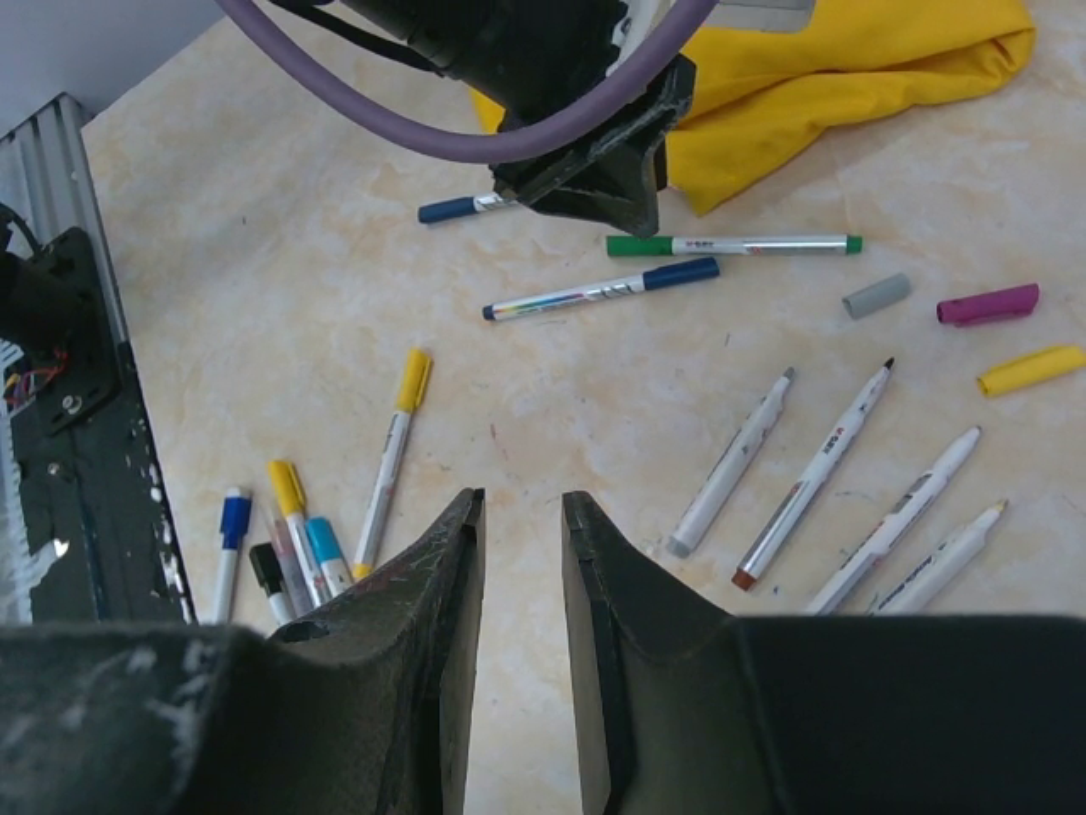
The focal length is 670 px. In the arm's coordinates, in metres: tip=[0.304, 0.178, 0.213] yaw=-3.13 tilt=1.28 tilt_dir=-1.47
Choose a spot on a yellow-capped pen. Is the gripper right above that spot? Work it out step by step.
Yellow-capped pen: pixel (396, 432)
Where the gripper would land: (653, 603)
Error right in the image ~ -0.146 m
Error up in the image ~ 0.104 m
Image right, in the arm's axes = (cos(yaw), sin(yaw)) = (cos(-3.13), sin(-3.13)) = (-1.000, -0.012)
Image up, in the arm's axes = (-sin(yaw), cos(yaw)) = (0.012, -1.000)
Move = error right * image right + error up * image up = -0.146 * (-1.000, -0.012) + 0.104 * (0.012, -1.000) = (0.147, -0.102) m
Goal = tip + move = (0.304, 0.178) + (0.147, -0.102) = (0.451, 0.076) m
Length of the move = sqrt(0.147**2 + (-0.102)**2) = 0.179 m
Lined up (within 0.02 m)? 0.179 >= 0.02, so no
